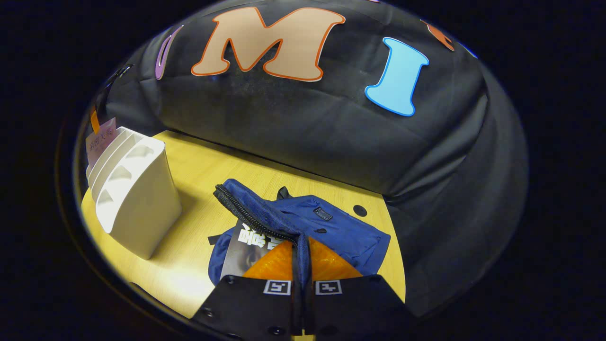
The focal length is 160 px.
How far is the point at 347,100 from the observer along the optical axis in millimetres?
342

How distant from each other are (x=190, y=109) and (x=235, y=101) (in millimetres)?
194

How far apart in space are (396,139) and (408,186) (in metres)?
0.244

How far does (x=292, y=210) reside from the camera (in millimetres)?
373

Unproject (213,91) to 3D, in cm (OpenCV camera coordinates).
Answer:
(-26.4, -27.6, 32.2)

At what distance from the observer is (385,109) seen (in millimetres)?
339

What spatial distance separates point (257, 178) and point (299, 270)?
0.402 meters

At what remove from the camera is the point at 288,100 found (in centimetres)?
35.2

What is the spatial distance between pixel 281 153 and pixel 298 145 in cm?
6.6

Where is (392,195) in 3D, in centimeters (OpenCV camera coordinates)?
(36.4, 9.7, 54.1)

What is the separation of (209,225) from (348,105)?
1.545 feet

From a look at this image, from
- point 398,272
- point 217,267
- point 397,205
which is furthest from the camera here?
point 397,205

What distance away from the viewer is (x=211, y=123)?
408 millimetres

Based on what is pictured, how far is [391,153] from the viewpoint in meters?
0.422

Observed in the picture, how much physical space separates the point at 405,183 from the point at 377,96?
0.378m

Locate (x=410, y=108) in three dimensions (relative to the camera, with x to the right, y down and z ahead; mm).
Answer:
(310, -219, 319)

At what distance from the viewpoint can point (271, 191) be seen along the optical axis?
0.427 meters

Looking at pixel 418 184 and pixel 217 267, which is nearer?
pixel 217 267

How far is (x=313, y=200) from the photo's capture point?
0.413 m

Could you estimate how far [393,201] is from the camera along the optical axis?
55.8cm

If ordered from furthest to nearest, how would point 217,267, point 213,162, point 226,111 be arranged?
point 213,162
point 226,111
point 217,267

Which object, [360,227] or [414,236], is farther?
[414,236]
